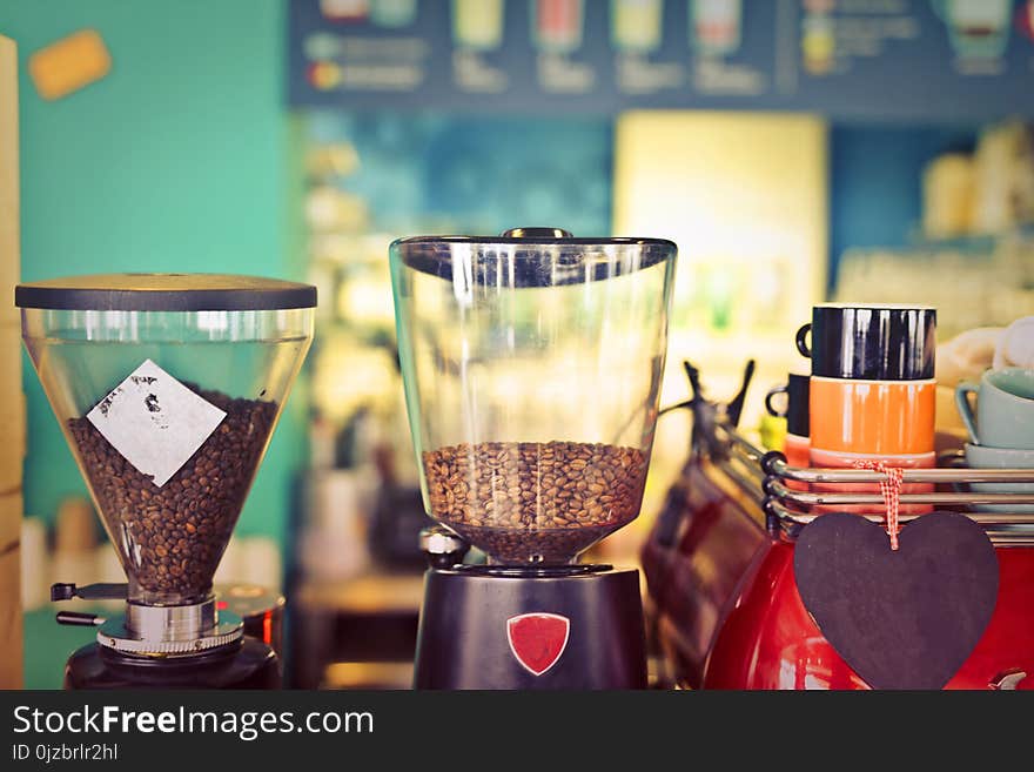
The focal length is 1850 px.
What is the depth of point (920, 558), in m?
1.295
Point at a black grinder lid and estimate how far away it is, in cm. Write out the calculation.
Pixel: (165, 293)
Edges: (14, 293), (315, 293)
Apparent span = 315 − 14 = 301 px
Physical span ≈ 22.3 cm
Depth = focal length × physical span ÷ apparent span = 1850 × 22.3 ÷ 301 = 137.1 cm
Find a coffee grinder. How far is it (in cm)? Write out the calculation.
Pixel: (531, 447)
Edges: (528, 686), (535, 228)
Apparent span = √((535 − 528)² + (686 − 228)²) = 458 px
Physical span ≈ 34.5 cm
Depth = focal length × physical span ÷ apparent span = 1850 × 34.5 ÷ 458 = 139.4 cm
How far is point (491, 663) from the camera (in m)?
1.350
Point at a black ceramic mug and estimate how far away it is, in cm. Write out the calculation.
Pixel: (871, 342)
Edges: (797, 340), (935, 343)
Apparent span = √((935 − 797)² + (343 − 340)²) = 138 px
Physical span ≈ 10.1 cm
Depth = focal length × physical span ÷ apparent span = 1850 × 10.1 ÷ 138 = 135.4 cm
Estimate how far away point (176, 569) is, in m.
1.419
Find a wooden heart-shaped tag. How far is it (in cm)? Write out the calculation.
Pixel: (899, 595)
Edges: (793, 566), (991, 616)
Apparent span = √((991 − 793)² + (616 − 566)²) = 204 px
Physical span ≈ 14.2 cm
Depth = focal length × physical span ÷ apparent span = 1850 × 14.2 ÷ 204 = 128.8 cm
